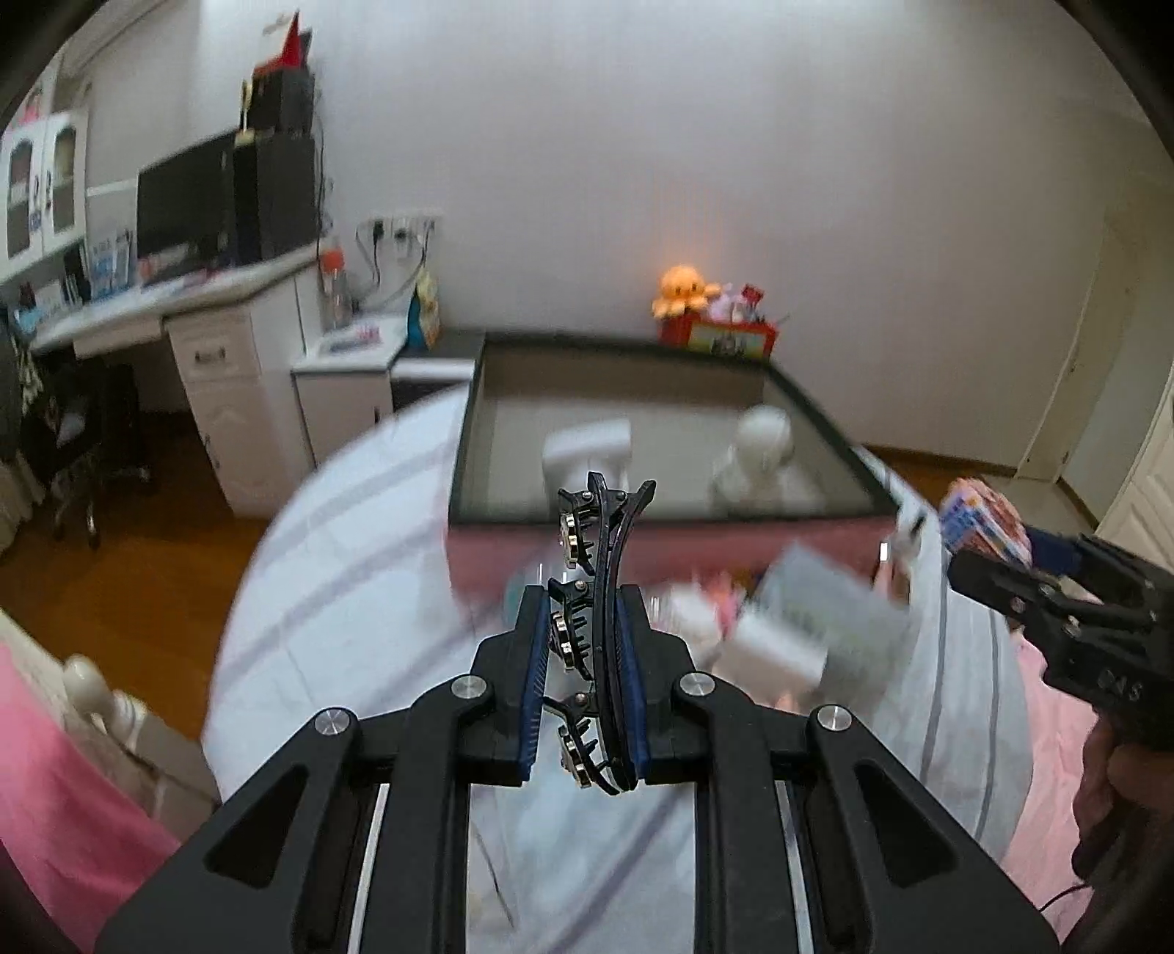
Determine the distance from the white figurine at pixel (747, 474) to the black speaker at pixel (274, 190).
1318 millimeters
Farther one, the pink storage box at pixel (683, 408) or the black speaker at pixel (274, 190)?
the black speaker
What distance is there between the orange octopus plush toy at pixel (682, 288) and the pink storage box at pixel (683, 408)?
957 millimeters
